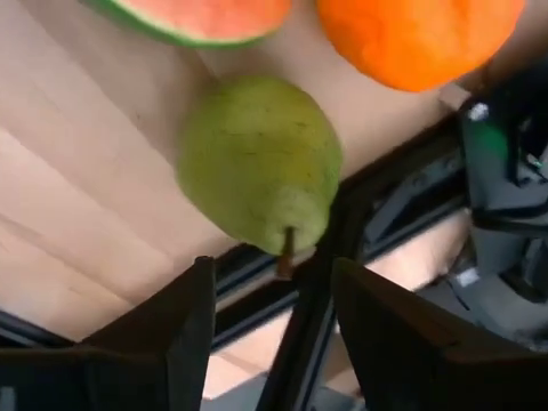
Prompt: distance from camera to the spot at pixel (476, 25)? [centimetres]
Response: 13.9 cm

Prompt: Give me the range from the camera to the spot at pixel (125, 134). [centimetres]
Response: 17.6 cm

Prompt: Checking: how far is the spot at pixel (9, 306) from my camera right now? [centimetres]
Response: 21.8 cm

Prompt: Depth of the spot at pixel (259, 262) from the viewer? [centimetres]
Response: 24.7 cm

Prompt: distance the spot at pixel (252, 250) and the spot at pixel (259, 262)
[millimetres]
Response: 9 mm

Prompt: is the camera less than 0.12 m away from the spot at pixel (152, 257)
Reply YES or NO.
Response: NO

